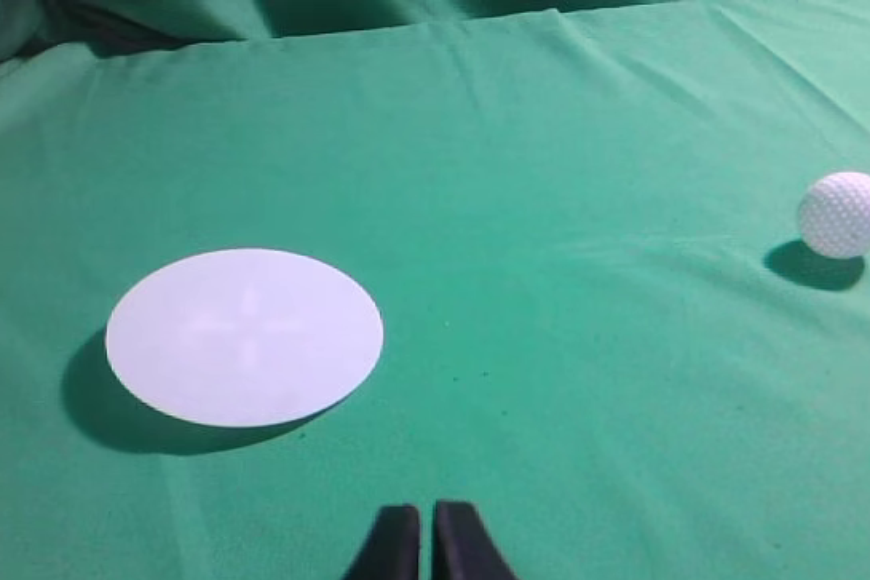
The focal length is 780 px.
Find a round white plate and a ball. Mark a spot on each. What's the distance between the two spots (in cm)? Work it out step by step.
Round white plate: at (243, 336), depth ≈ 34.5 cm
Ball: at (843, 214), depth ≈ 35.6 cm
Offset in the image plane ≈ 27.3 cm
Depth offset = 35.6 − 34.5 = 1.1 cm
Distance = √(offset in the image plane² + depth offset²) = √(27.3² + 1.1²) = 27.3 cm
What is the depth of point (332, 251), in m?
0.406
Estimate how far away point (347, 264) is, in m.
0.397
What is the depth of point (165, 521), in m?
0.278
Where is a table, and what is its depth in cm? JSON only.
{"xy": [575, 368], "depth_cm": 33.0}
